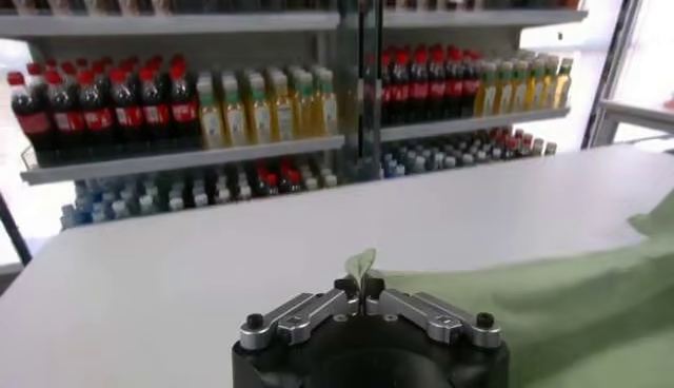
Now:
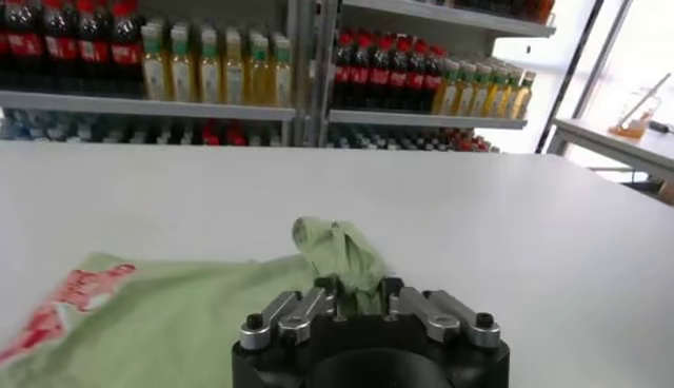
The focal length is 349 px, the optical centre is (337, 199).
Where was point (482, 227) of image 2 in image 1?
[599, 238]
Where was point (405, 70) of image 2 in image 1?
[444, 79]
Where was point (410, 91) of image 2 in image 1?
[450, 99]
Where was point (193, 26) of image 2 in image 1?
[239, 73]
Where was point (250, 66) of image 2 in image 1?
[297, 102]
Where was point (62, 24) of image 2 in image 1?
[128, 95]
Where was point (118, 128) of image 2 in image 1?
[179, 179]
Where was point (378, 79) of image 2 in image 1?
[419, 93]
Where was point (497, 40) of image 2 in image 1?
[523, 31]
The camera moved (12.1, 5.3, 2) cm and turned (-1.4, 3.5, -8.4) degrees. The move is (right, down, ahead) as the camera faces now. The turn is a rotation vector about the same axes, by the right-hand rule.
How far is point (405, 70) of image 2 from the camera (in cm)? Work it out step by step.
Same point in image 1: (444, 79)
Lens distortion: small
Corrected for the turn = (444, 79) rotated by (1.4, -3.5, 8.4) degrees = (439, 87)
Parallax in x = 439 - 405 = 34 px
Pixels from centre = 439 - 337 = 102 px
Depth = (focal length · move right - pixels from centre · move ahead) / parallax = (349 · 12.1 - 102 · 2) / 34 = (4222.9 - 204) / 34 = 4018.9 / 34 = 118.2 cm
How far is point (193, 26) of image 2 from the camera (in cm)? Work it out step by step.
Same point in image 1: (239, 73)
Lens distortion: small
Corrected for the turn = (239, 73) rotated by (1.4, -3.5, 8.4) degrees = (235, 46)
Parallax in x = 235 - 193 = 42 px
Pixels from centre = 235 - 337 = -102 px
Depth = (focal length · move right - pixels from centre · move ahead) / parallax = (349 · 12.1 - (-102) · 2) / 42 = (4222.9 - (-204)) / 42 = 4426.9 / 42 = 105.4 cm
